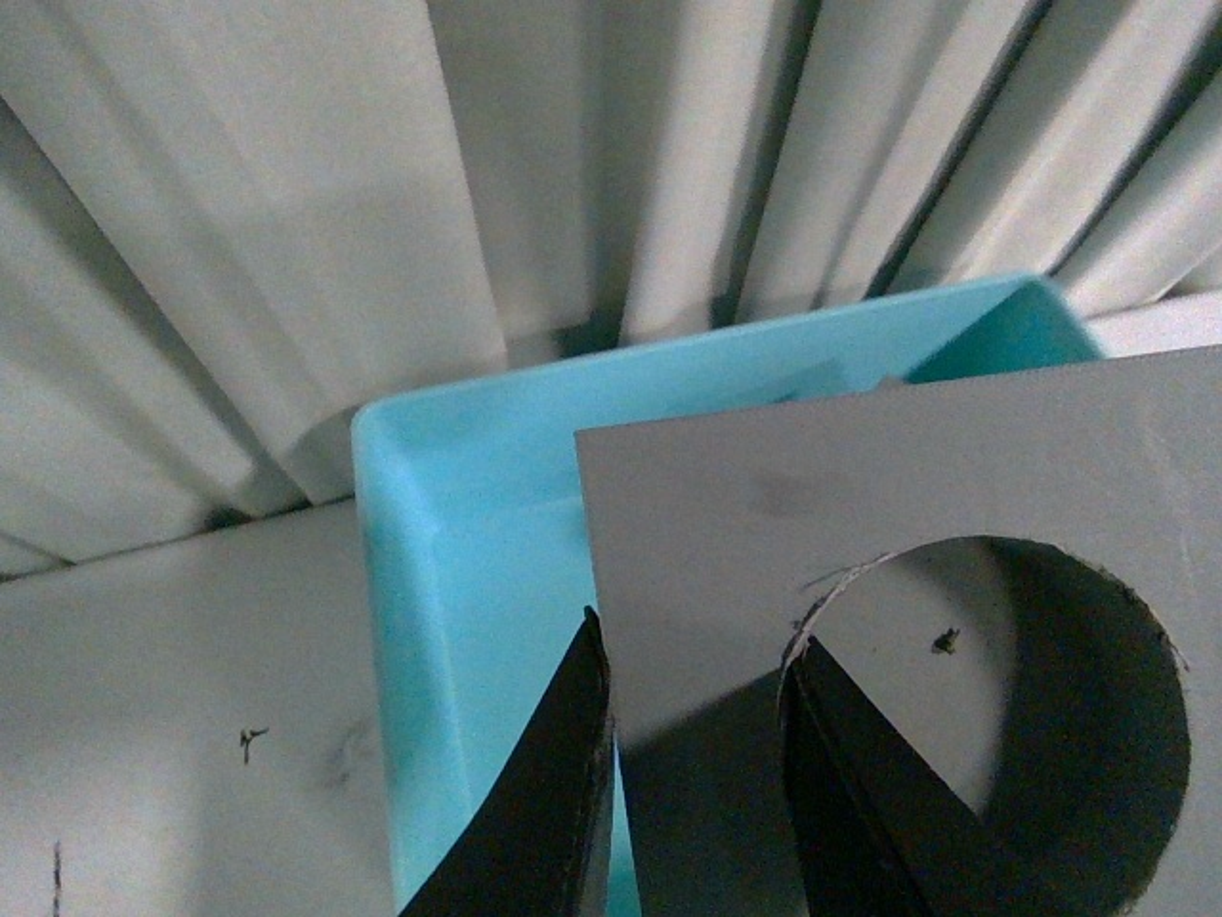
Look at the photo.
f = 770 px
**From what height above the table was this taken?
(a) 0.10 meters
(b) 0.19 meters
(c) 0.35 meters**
(c) 0.35 meters

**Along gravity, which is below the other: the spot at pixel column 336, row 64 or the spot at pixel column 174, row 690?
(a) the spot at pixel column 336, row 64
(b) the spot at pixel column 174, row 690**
(b) the spot at pixel column 174, row 690

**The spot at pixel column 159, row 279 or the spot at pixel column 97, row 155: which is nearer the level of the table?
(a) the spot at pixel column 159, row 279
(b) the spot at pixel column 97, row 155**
(a) the spot at pixel column 159, row 279

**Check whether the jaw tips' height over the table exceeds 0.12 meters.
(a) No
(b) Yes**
(b) Yes

